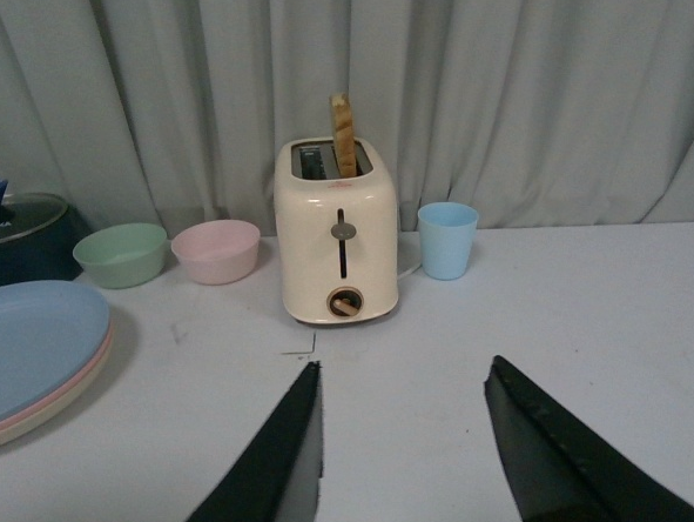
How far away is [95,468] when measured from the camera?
38.2cm

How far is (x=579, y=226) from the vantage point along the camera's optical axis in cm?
74.0

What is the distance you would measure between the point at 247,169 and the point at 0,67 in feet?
1.058

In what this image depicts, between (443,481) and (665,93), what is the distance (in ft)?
1.925

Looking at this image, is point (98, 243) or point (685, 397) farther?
point (98, 243)

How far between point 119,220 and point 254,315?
29.2cm

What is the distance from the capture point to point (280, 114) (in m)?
0.611

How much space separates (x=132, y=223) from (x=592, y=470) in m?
0.709

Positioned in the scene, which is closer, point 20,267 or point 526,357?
point 526,357

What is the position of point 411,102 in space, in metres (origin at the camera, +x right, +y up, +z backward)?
(0.085, 0.209, -0.618)

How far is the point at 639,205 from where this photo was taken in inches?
28.36

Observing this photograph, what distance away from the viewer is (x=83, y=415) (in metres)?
0.428

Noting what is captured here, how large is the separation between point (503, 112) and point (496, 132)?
1.08 inches

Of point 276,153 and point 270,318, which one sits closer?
point 270,318

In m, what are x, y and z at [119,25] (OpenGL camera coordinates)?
(-0.270, 0.279, -0.549)

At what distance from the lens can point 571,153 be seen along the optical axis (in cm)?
66.4

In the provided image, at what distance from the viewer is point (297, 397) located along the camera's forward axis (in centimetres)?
8.6

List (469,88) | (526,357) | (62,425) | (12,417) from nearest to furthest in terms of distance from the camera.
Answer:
(12,417) → (62,425) → (526,357) → (469,88)

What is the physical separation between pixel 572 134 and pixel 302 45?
1.262 ft

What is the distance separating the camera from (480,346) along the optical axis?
50.3 centimetres

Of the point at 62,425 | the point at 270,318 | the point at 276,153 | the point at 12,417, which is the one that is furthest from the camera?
the point at 276,153

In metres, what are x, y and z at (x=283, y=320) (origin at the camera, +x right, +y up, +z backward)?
(-0.074, -0.069, -0.545)

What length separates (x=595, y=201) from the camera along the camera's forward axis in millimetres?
712
